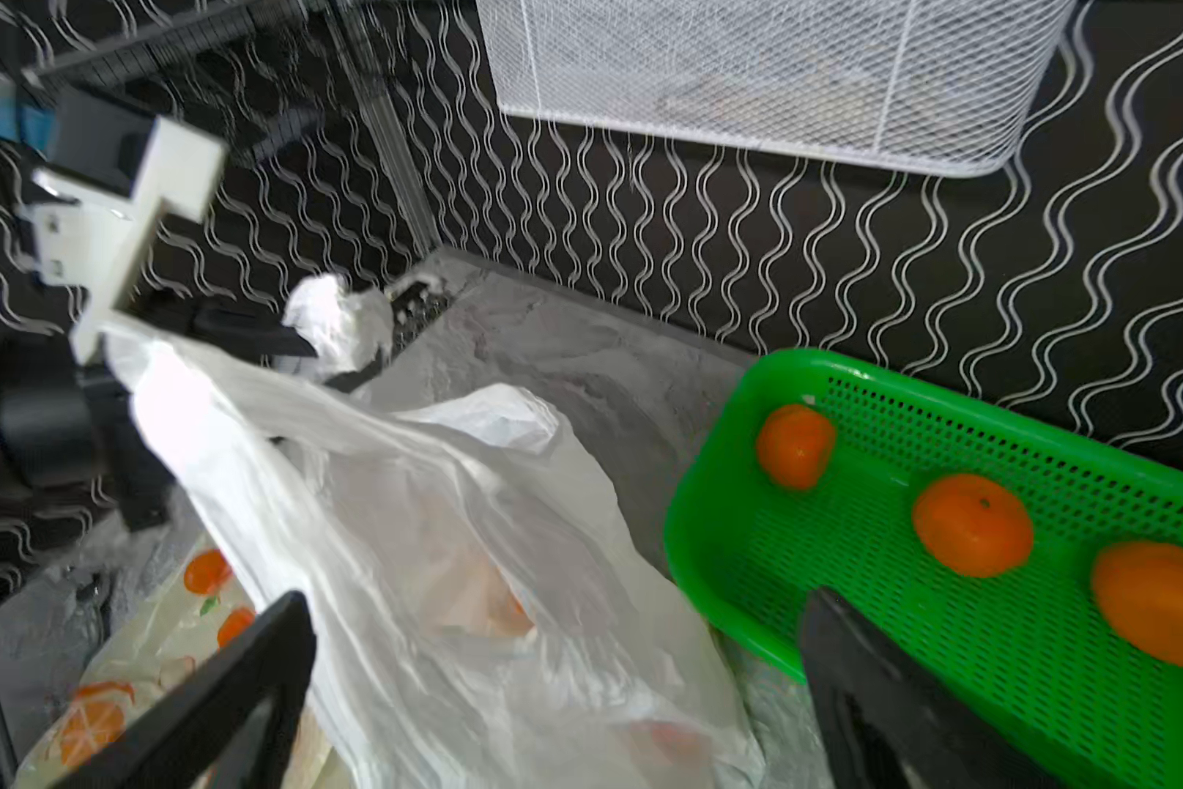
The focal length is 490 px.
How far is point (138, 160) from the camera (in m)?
0.176
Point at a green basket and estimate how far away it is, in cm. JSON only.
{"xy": [1118, 720], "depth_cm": 34.0}
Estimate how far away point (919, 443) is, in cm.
45.2
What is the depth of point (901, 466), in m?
0.471
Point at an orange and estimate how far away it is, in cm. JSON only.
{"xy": [971, 519], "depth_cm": 39.2}
